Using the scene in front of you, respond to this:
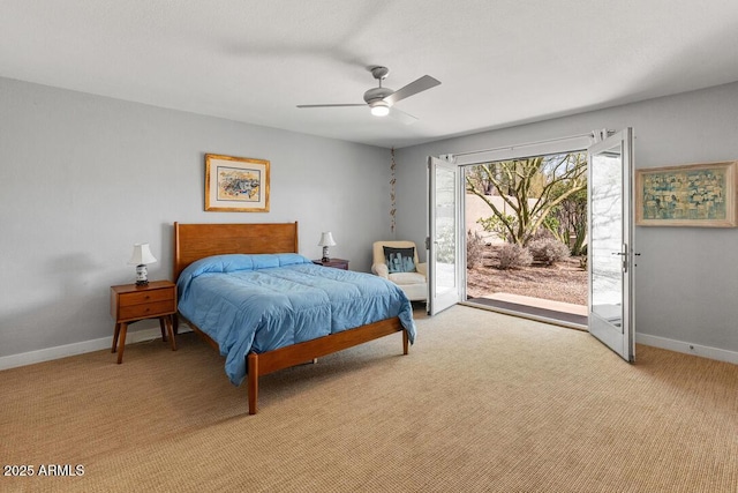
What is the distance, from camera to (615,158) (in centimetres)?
358

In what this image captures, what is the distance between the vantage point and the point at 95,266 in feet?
12.1

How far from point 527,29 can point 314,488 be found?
300cm

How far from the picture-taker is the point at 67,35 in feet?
8.13

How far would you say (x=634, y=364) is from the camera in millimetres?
3320

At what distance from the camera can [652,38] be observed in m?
2.52

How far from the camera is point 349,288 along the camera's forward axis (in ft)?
10.5

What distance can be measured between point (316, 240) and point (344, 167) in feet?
4.12

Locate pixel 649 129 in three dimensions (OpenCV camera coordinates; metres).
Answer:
(2.92, -1.21, 3.78)

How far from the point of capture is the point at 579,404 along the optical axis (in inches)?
102

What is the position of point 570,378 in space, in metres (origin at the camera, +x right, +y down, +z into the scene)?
(1.68, 1.10, 3.03)

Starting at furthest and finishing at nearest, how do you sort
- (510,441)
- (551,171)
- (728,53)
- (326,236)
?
(551,171), (326,236), (728,53), (510,441)

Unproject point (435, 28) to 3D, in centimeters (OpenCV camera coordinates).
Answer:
(43, -143, 238)

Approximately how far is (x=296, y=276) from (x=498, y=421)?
2.28m

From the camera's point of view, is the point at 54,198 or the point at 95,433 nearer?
the point at 95,433

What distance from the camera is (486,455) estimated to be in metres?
2.05

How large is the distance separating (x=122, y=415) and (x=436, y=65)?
3.45 m

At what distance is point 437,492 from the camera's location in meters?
1.77

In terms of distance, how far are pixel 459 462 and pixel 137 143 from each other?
418 cm

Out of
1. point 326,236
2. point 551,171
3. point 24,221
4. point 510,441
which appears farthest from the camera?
point 551,171

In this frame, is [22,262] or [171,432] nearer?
[171,432]

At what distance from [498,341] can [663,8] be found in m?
3.04

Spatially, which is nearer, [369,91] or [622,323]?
[369,91]
